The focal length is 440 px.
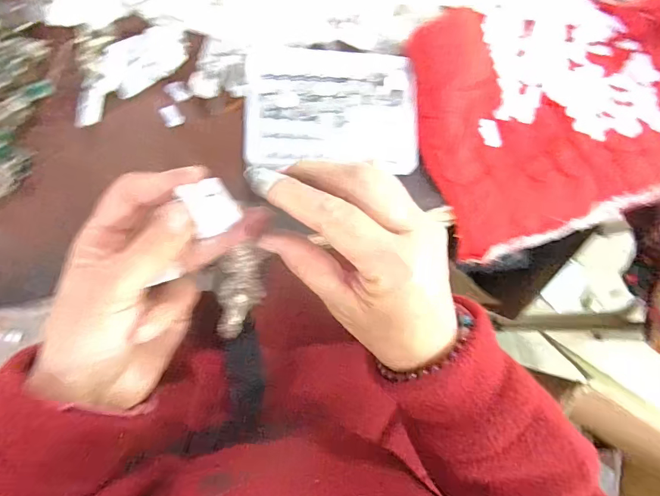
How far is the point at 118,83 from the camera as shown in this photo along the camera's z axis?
33.8 cm

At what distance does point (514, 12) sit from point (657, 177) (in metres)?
0.194

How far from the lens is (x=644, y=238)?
26.74 inches

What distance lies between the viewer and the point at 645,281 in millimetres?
681

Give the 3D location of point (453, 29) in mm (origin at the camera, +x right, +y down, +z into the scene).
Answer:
(99, -175, 353)

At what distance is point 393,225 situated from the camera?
208 mm

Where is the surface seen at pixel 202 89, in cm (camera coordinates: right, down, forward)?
(-10.3, -12.9, 35.2)

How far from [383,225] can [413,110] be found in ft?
0.600

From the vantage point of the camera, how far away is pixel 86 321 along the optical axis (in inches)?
8.13

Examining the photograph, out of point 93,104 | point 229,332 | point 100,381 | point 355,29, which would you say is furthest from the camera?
point 355,29

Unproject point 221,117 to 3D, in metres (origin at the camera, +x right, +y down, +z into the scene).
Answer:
(-0.089, -0.108, 0.358)

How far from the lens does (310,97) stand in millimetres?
344

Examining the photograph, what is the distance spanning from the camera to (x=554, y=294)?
3.967 feet

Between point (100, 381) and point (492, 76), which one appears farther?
point (492, 76)

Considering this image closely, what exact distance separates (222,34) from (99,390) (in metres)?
0.287

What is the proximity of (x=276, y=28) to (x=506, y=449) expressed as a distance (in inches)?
13.64

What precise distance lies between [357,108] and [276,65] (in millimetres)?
73

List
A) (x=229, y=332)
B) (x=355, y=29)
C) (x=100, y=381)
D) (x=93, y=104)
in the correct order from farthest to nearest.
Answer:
1. (x=355, y=29)
2. (x=93, y=104)
3. (x=229, y=332)
4. (x=100, y=381)

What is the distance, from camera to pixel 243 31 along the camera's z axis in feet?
1.188

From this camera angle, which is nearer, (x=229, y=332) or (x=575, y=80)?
(x=229, y=332)

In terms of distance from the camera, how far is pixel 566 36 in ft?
1.290

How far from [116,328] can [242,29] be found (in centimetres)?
26.9

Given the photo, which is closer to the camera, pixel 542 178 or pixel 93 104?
pixel 93 104
